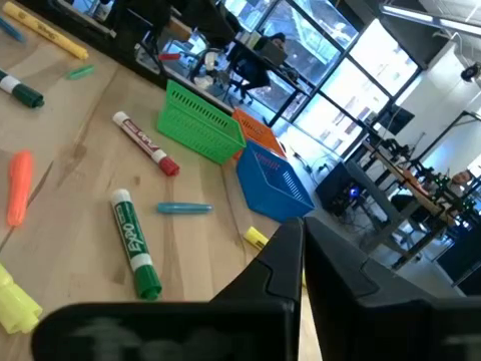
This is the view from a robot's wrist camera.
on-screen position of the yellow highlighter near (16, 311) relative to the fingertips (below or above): below
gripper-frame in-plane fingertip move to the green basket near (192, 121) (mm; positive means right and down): -144, 44
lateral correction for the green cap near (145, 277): left
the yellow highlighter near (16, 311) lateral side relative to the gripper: left
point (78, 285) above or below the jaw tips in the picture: below
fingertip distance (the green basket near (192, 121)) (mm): 444
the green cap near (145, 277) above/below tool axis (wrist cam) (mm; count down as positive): 113
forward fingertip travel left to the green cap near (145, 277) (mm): 123
